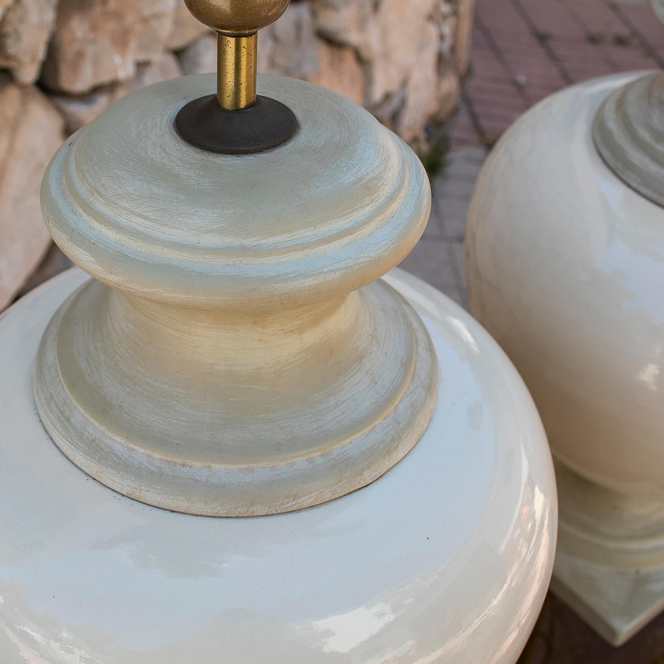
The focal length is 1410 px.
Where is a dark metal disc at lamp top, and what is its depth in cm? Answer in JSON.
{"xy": [235, 125], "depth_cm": 45.4}
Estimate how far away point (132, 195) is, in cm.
43.1
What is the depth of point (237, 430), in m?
0.46
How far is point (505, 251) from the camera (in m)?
0.65
